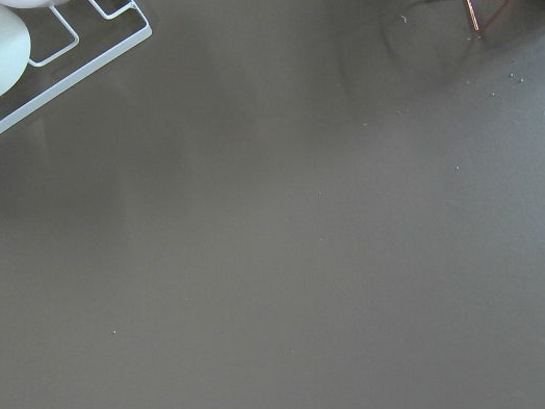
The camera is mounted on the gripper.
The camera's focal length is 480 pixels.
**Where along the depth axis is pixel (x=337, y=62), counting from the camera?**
About 42.8 cm.

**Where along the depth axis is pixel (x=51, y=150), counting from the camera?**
About 41.1 cm.

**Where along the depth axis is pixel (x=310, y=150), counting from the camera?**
About 41.6 cm.

